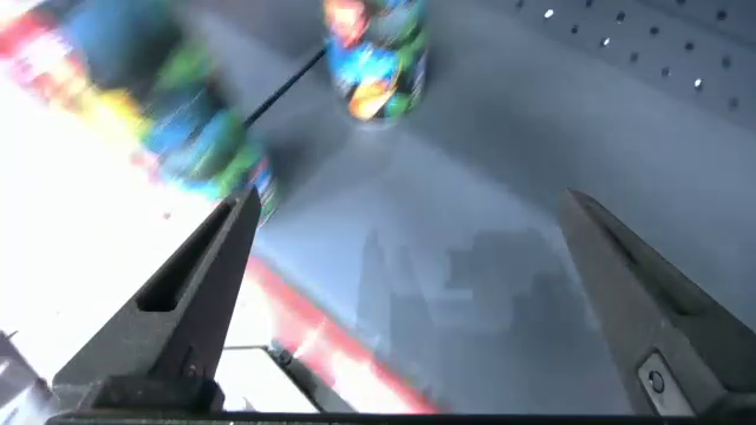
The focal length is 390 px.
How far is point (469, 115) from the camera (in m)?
0.298
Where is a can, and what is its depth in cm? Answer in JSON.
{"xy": [376, 41], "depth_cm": 22.4}
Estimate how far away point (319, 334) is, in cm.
23.6
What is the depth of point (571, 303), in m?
0.240
